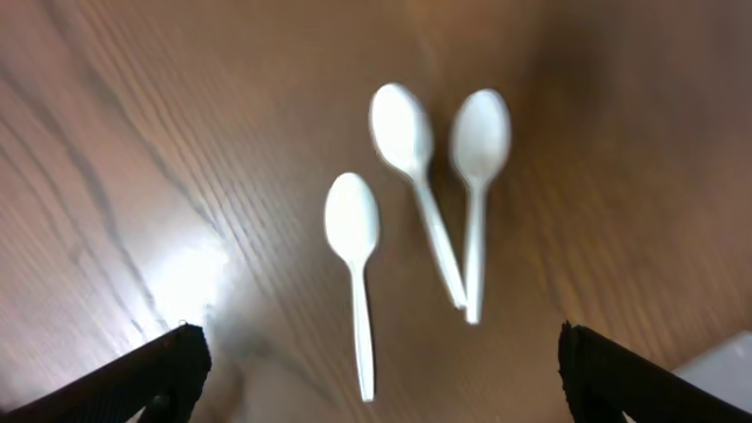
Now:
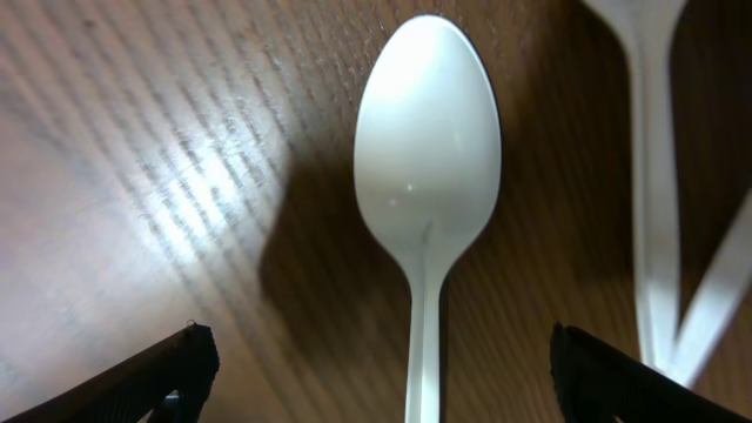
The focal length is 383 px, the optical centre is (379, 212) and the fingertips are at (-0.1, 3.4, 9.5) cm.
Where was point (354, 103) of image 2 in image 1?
[324, 204]
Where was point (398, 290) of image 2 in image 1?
[345, 272]
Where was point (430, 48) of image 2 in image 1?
[351, 184]
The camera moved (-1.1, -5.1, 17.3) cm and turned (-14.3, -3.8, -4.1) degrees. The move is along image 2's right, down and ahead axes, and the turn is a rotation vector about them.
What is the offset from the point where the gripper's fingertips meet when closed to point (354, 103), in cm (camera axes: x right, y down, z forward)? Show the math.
In image 1: (324, 204)
Lens distortion: small
Without the rotation = (324, 204) rotated by (14.3, 3.8, 4.1) degrees = (352, 103)
Shift in x = 352 − 354 = -2 px, too small to triangulate
Depth ≈ 9.5 cm
Right of the camera = (x − centre x) × depth / focal length = (354 − 379) × 9.5 / 383 = -0.6 cm
Down from the camera = (y − centre y) × depth / focal length = (103 − 212) × 9.5 / 383 = -2.7 cm
Offset = (right, down, depth) − fingertips = (-0.6, -2.7, 9.5) − (-0.1, 3.4, 9.5) = (-0.5, -6.1, 0.0) cm
Between the fingers? no
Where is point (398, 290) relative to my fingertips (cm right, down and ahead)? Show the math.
In image 1: (345, 272)
Lens distortion: small
Without the rotation = (345, 272) rotated by (14.3, 3.8, 4.1) degrees = (370, 174)
Shift in y = 174 − 290 = -116 px
Pixels from centre = 174 − 212 = -38 px
Depth = (focal length × move down − pixels from centre × move ahead) / shift = (383 × (-5.1) − (-38) × 17.3) / (-116) = (-1953.3 − (-657.4)) / (-116) = -1295.9 / (-116) = 11.2 cm
Right of the camera = (x − centre x) × depth / focal length = (398 − 379) × 11.2 / 383 = 0.6 cm
Down from the camera = (y − centre y) × depth / focal length = (290 − 212) × 11.2 / 383 = 2.3 cm
Offset = (right, down, depth) − fingertips = (0.6, 2.3, 11.2) − (-0.1, 3.4, 9.5) = (0.7, -1.1, 1.7) cm
Between the fingers? no
